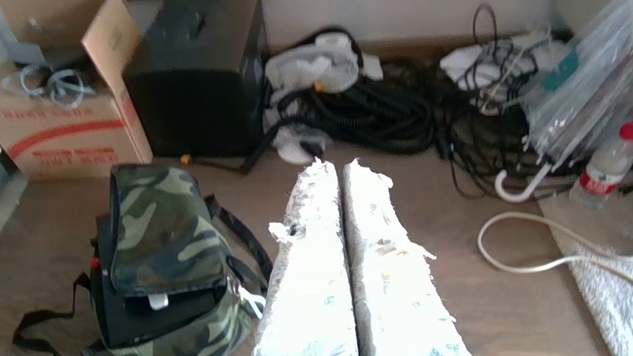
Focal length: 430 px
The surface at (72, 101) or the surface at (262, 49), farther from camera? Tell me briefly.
Farther: the surface at (262, 49)
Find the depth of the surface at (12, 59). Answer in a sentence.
I'd estimate 37.1 inches.
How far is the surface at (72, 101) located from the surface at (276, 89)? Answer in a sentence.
It comes to 18.7 inches.
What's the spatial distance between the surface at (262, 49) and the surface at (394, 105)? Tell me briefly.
About 14.8 inches apart.
